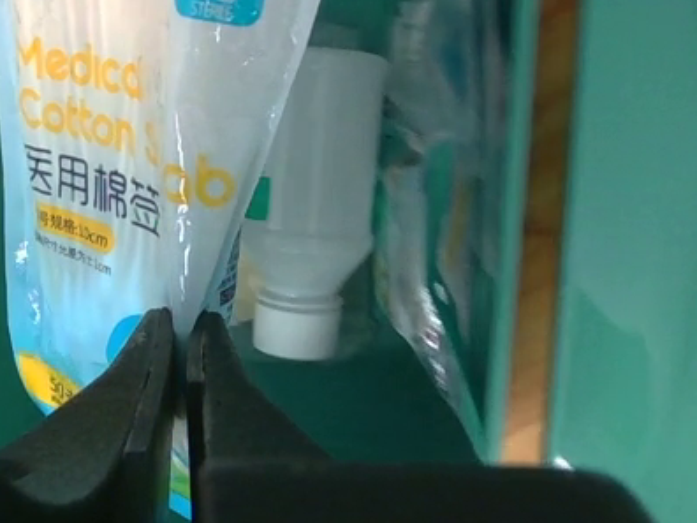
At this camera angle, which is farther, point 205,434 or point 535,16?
point 535,16

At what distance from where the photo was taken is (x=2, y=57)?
0.14 m

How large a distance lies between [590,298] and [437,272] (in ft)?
0.17

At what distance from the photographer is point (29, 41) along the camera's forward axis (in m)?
0.14

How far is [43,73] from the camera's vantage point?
0.465 feet

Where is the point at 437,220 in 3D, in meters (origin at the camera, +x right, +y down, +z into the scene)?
(0.022, -0.011, 0.206)

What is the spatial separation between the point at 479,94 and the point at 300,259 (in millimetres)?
84

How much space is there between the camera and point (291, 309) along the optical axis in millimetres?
245

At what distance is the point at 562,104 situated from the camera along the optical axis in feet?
0.50

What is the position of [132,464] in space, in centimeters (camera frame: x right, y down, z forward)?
(-2.2, 2.0, 7.5)

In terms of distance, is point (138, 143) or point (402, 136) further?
point (402, 136)

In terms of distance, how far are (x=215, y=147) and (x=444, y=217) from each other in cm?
8.6

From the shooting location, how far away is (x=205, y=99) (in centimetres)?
12.8

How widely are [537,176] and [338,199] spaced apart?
92 mm

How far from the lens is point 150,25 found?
12.8 centimetres

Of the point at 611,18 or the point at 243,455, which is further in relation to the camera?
the point at 611,18

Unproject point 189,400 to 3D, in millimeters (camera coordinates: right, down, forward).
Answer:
(-21, 18, 99)

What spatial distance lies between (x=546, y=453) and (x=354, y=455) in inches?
5.47

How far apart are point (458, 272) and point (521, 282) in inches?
1.59

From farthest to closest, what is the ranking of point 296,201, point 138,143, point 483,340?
point 296,201, point 483,340, point 138,143

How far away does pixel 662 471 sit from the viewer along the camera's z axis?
0.18 m

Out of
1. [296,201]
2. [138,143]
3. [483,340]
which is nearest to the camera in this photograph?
[138,143]

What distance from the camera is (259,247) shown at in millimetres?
240
